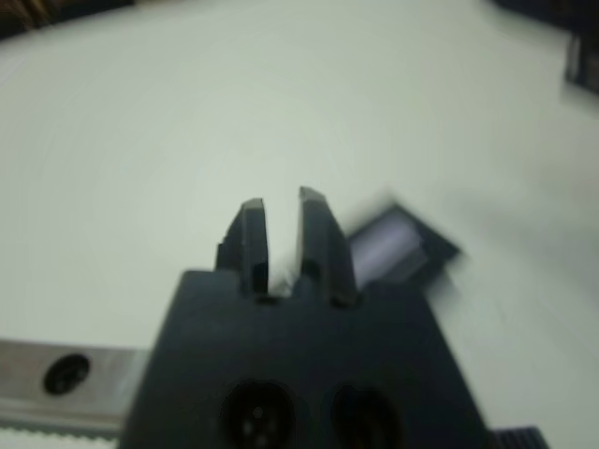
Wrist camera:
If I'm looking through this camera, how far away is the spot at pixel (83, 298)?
16cm
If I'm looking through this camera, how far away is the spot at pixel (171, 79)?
32cm
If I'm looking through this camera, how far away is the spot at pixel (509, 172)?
23cm
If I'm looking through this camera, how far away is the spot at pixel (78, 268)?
18cm
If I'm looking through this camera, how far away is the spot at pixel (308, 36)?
40cm
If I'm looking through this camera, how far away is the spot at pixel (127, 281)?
17cm
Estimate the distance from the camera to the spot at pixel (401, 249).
18cm
